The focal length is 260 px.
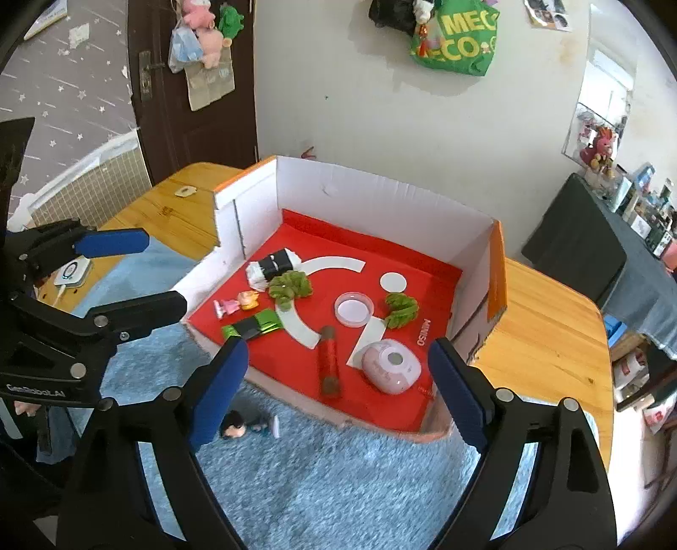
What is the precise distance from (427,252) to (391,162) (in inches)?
42.28

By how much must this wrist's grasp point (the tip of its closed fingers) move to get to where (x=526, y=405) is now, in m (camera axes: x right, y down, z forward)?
(0.058, 0.006, -0.072)

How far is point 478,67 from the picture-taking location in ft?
2.17

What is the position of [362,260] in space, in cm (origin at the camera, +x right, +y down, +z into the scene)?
(3.3, -1.3, 32.7)

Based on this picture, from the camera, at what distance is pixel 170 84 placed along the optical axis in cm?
79.9

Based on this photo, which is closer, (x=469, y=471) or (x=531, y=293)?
(x=469, y=471)

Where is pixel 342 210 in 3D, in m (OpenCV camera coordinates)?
(0.007, -0.075, 0.315)

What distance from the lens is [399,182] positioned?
10.38 inches

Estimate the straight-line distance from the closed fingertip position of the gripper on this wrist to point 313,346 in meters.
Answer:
0.12

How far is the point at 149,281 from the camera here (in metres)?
0.29

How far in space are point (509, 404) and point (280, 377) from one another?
0.20 meters

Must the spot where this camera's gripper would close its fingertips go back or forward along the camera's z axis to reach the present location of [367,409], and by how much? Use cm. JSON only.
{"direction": "forward", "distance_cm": 7.3}

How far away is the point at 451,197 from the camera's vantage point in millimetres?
1202

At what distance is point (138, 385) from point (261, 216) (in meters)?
0.25

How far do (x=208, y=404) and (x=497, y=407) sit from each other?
91 mm

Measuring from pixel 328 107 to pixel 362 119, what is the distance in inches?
7.43

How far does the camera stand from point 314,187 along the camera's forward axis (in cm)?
31.0

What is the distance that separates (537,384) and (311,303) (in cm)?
28.6

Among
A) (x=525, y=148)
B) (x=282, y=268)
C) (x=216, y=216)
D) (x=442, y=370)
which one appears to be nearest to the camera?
(x=442, y=370)

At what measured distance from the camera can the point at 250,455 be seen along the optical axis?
0.17 metres

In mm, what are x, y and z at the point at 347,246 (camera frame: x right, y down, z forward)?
(14, -32, 342)

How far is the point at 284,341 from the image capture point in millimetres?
246

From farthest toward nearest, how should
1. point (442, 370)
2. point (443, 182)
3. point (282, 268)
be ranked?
point (443, 182), point (282, 268), point (442, 370)

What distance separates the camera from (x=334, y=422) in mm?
157

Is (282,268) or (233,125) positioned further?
(233,125)

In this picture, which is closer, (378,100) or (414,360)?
(414,360)

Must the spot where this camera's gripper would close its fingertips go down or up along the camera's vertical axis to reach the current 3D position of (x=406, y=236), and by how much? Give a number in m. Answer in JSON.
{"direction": "up", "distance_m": 0.077}
